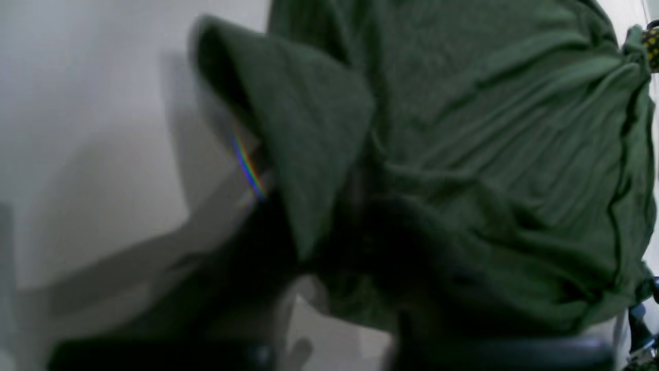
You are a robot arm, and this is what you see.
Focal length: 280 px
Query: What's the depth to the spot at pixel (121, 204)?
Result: 8.8 cm
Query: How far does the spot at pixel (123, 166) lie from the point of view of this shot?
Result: 8.8 cm
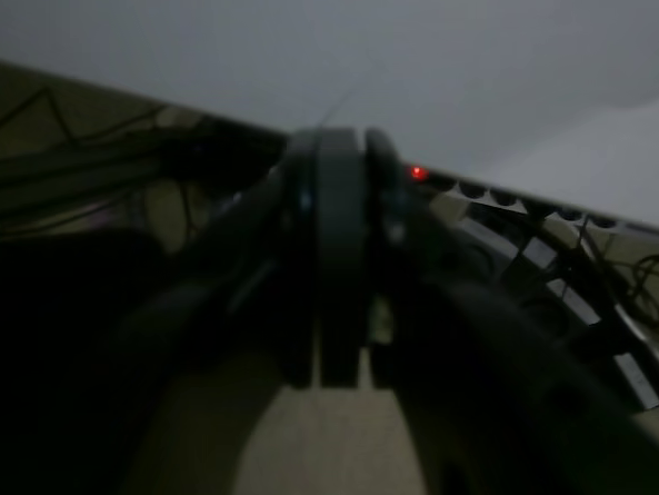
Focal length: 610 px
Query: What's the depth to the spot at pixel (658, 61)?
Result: 12.0 cm
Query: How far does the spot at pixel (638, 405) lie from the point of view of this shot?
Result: 82.6 cm
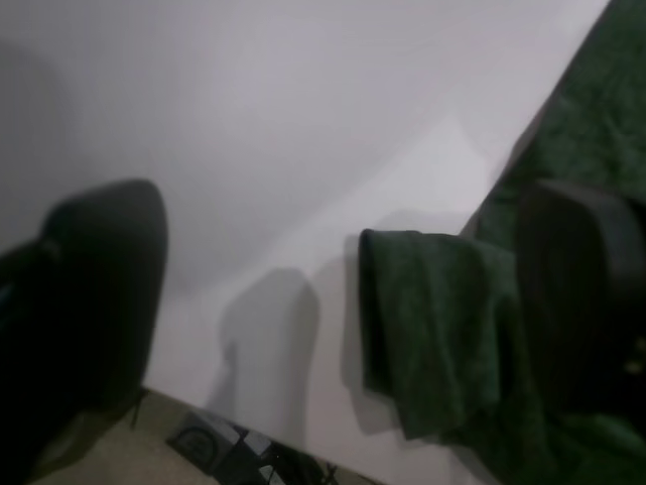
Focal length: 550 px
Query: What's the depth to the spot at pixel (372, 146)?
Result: 21.8 cm
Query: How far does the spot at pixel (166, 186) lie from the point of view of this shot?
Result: 21.6 cm
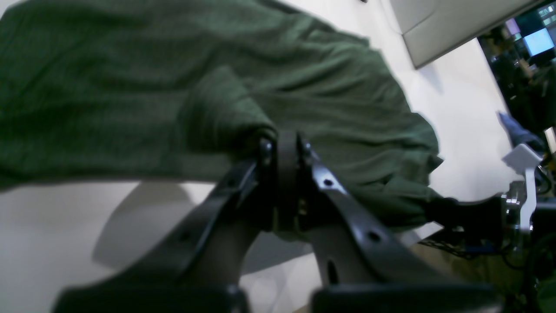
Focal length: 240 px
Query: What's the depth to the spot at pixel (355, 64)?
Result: 41.5 cm
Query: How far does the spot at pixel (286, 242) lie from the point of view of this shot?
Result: 26.2 cm
